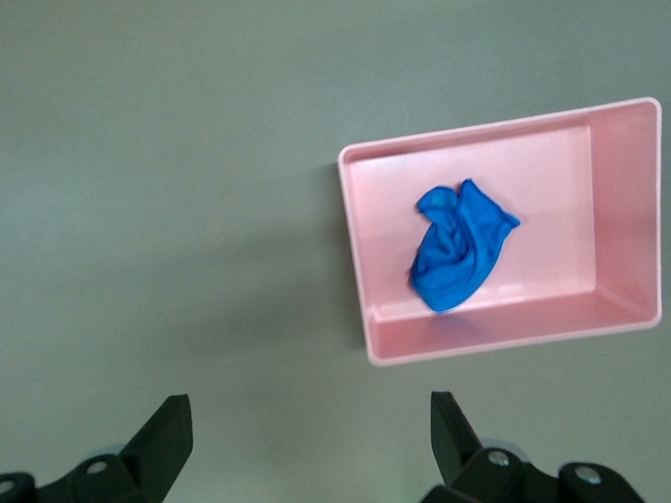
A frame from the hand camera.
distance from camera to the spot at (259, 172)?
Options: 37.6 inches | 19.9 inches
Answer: 19.9 inches
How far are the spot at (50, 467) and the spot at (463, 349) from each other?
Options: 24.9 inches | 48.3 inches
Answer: 24.9 inches
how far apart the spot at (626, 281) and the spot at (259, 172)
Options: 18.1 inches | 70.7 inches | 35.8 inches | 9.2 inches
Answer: 18.1 inches
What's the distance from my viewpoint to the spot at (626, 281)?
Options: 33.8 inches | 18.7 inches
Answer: 18.7 inches
